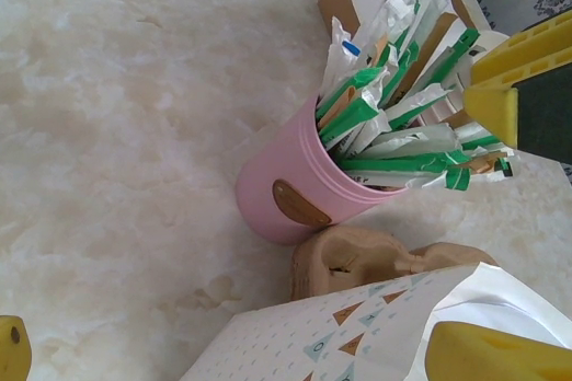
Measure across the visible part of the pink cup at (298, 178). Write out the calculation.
Real size: about 9.0 cm
Endpoints: (266, 145), (339, 221)
Size in the image = sqrt((339 - 266)^2 + (221 - 145)^2) = 105 px
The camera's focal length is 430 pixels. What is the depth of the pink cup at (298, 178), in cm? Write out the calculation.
Depth = focal length * real size / size in the image = 430 * 9.0 / 105 = 36.9 cm
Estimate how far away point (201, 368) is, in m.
0.32
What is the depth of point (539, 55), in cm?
24.1
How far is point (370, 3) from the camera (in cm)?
55.7
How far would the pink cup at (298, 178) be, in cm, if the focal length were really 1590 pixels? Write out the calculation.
Depth = focal length * real size / size in the image = 1590 * 9.0 / 105 = 136.3 cm
